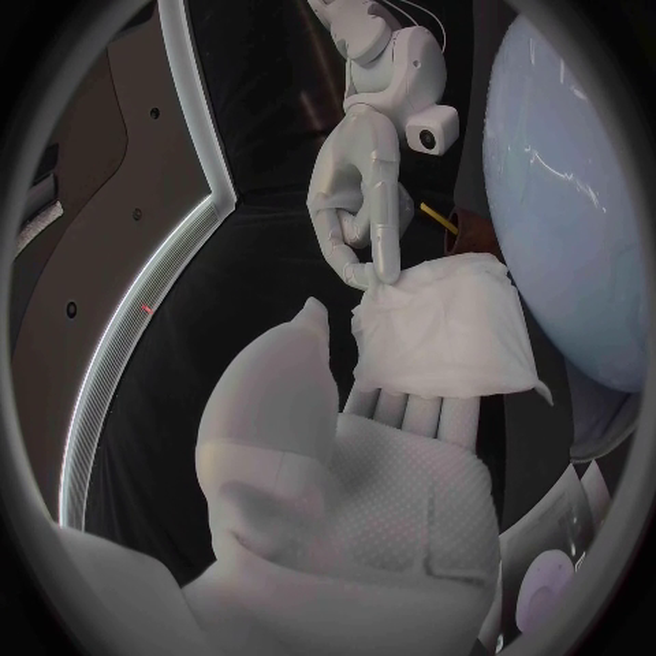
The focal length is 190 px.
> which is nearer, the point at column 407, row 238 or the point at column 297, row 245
The point at column 407, row 238.
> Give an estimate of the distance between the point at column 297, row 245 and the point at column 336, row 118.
About 60.8cm.
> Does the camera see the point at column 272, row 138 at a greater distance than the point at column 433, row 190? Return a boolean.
True
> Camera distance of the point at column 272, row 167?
About 106.7cm.
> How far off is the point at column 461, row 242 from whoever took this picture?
About 25.8cm.
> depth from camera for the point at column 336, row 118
About 75.1cm.
